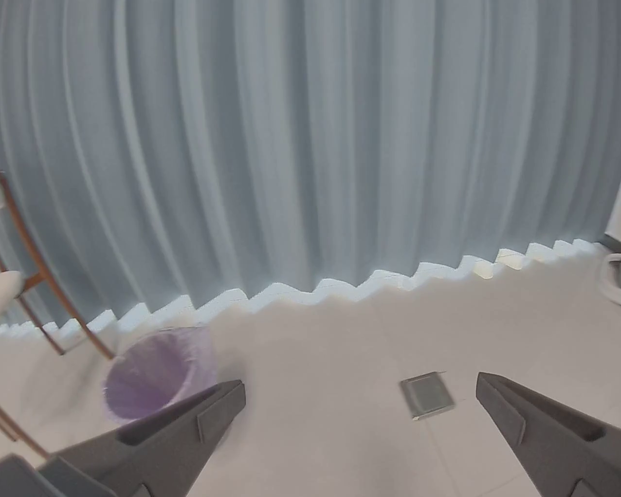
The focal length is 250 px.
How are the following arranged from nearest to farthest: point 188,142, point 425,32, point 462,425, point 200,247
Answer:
point 462,425 → point 425,32 → point 188,142 → point 200,247

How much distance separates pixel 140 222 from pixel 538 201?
4.877 feet

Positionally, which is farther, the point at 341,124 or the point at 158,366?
the point at 341,124

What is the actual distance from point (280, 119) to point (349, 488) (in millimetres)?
869

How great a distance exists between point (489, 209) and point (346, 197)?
0.55m

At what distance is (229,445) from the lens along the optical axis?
0.50 m

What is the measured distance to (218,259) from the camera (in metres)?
0.92

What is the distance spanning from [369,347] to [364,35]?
878 millimetres

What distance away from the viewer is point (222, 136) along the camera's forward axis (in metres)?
0.67

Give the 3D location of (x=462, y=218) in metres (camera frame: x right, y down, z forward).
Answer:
(0.542, -0.115, 0.803)

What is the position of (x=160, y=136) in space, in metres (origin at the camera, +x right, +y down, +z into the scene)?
(-0.442, -0.318, 0.664)

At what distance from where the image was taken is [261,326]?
2.719ft

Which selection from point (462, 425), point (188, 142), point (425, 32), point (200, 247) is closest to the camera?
point (462, 425)

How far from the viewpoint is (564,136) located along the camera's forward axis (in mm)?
610

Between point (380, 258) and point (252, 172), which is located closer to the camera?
point (252, 172)

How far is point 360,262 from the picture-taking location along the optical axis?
0.87m

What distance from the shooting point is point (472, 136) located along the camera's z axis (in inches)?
25.97

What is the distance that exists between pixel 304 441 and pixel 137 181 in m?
0.90

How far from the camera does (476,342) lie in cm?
61.0

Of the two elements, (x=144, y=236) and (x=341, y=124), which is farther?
(x=144, y=236)

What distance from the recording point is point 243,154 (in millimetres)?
739

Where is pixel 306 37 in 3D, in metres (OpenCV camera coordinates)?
(-0.035, -0.545, 0.554)

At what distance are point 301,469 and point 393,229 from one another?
0.75 meters
